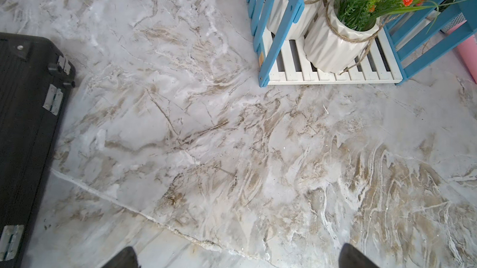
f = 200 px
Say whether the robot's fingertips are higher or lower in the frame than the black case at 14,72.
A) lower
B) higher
A
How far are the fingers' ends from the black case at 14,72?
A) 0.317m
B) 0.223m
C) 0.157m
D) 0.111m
A
